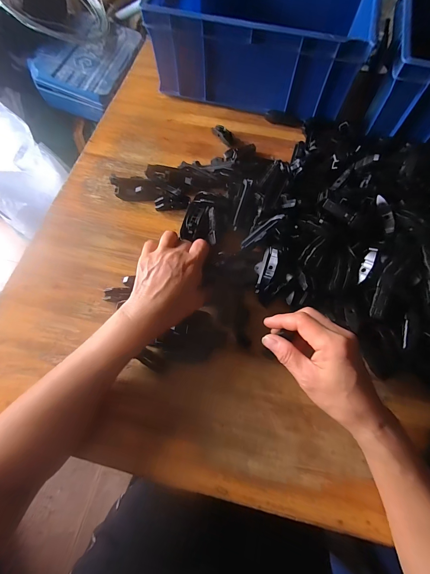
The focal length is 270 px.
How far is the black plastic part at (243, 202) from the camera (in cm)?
37.2
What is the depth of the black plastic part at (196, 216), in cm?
37.5
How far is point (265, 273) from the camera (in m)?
0.333
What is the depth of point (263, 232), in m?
0.353
